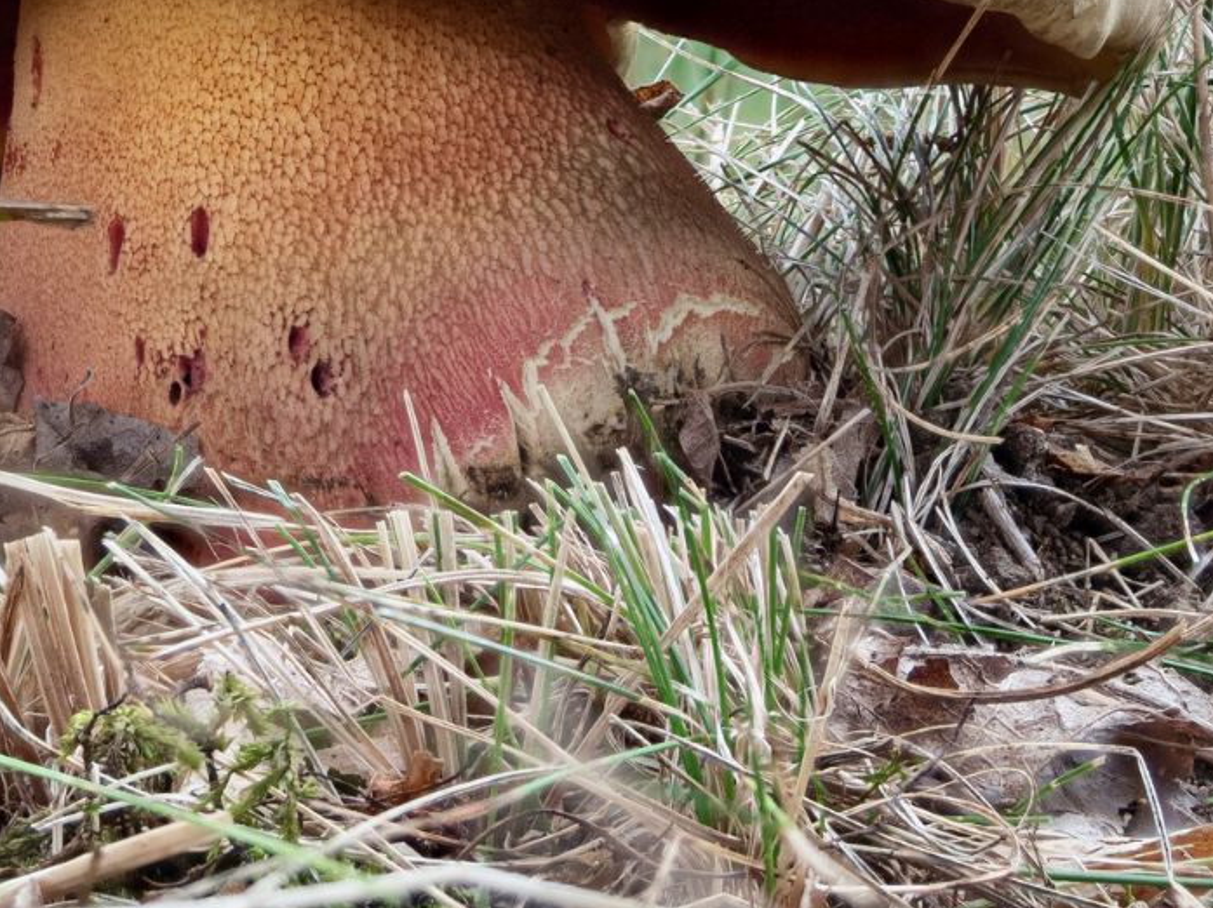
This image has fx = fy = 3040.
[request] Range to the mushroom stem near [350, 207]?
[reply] 13 in
